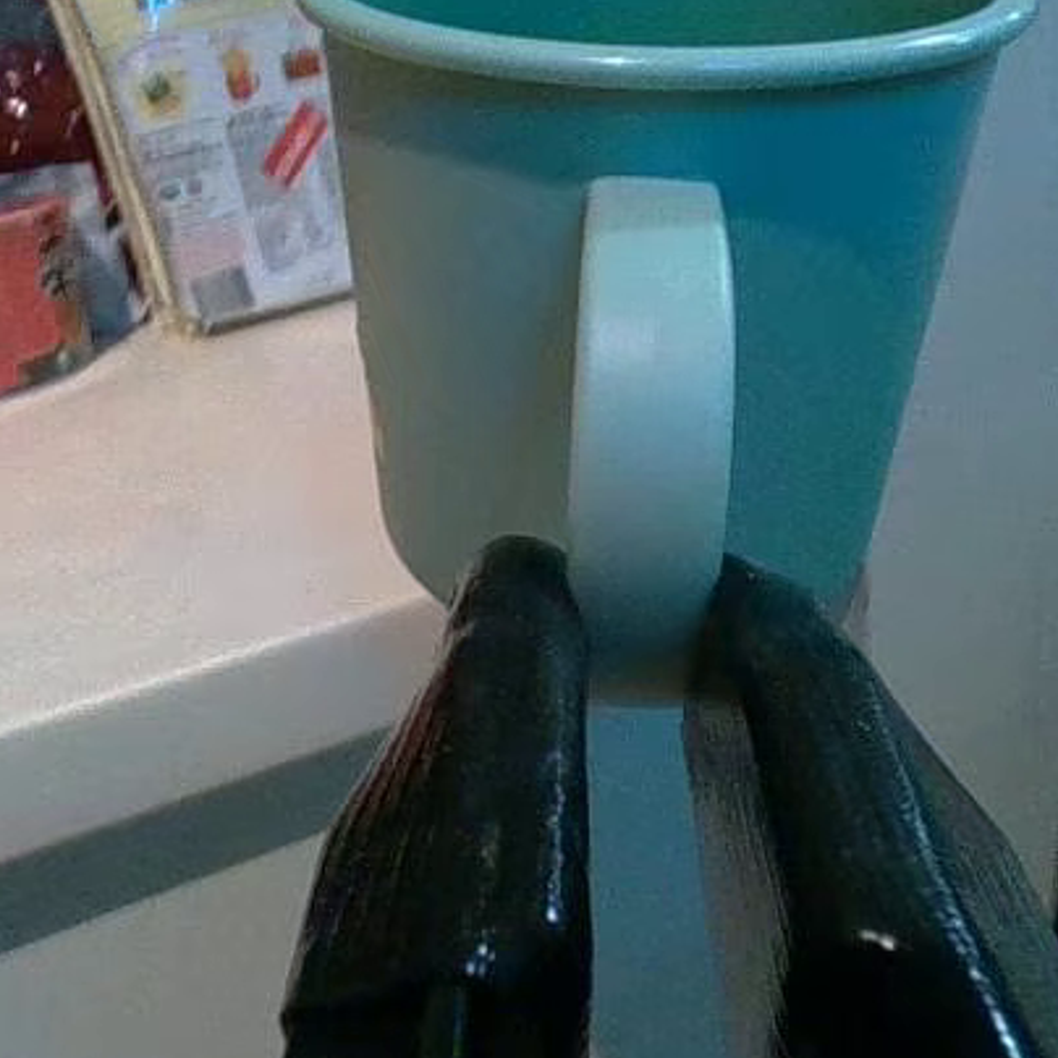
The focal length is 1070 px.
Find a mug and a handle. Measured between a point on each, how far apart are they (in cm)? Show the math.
Mug: at (656, 145), depth ≈ 9.9 cm
Handle: at (656, 289), depth ≈ 8.8 cm
Difference in the image plane ≈ 1.6 cm
Depth difference = 9.9 - 8.8 = 1.1 cm
Distance = √(difference in the image plane² + depth difference²) = √(1.6² + 1.1²) = 1.9 cm
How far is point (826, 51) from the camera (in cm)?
9.7
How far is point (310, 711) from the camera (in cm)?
28.5
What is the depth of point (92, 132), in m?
0.58
